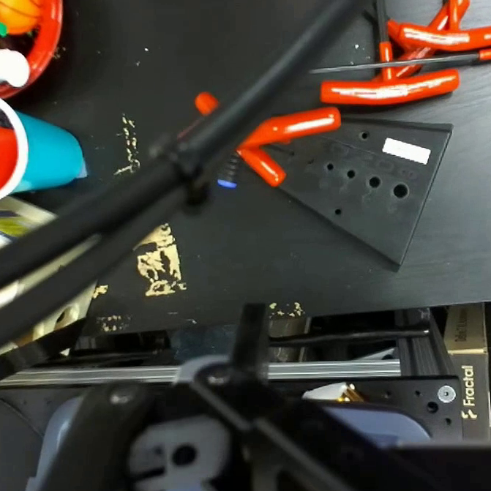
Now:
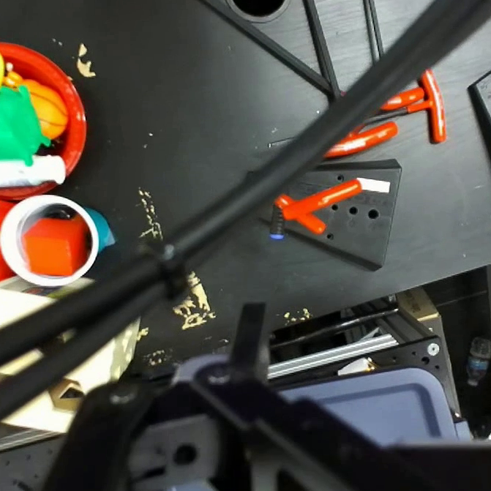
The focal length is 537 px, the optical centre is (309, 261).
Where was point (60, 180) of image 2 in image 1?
[18, 83]
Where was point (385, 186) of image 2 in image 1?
[423, 154]
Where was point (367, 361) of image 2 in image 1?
[346, 389]
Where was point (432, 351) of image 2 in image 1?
[444, 396]
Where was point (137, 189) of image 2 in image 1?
[121, 115]
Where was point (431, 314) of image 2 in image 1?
[475, 348]
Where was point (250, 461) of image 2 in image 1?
on the gripper
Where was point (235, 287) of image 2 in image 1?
[215, 258]
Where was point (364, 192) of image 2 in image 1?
[393, 158]
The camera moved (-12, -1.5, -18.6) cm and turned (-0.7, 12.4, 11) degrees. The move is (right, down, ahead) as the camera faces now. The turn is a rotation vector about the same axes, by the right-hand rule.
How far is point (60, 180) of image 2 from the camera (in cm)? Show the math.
Match in image 1: (18, 83)
Lens distortion: small
With the camera's turn undone = (18, 83) rotated by (0.7, -12.4, -11) degrees = (-194, 126)
Shift in x = -194 − 60 = -254 px
Pixels from centre = -194 − 309 = -503 px
Depth = (focal length × move right − pixels from centre × move ahead) / shift = (537 × (-12) − (-503) × (-18.6)) / (-254) = (-6444 − 9355.8) / (-254) = -15799.8 / (-254) = 62.2 cm
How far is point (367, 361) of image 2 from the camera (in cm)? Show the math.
Match in image 1: (346, 389)
Lens distortion: small
With the camera's turn undone = (346, 389) rotated by (0.7, -12.4, -11) degrees = (253, 384)
Shift in x = 253 − 367 = -114 px
Pixels from centre = 253 − 309 = -56 px
Depth = (focal length × move right − pixels from centre × move ahead) / shift = (537 × (-12) − (-56) × (-18.6)) / (-114) = (-6444 − 1041.6) / (-114) = -7485.6 / (-114) = 65.7 cm
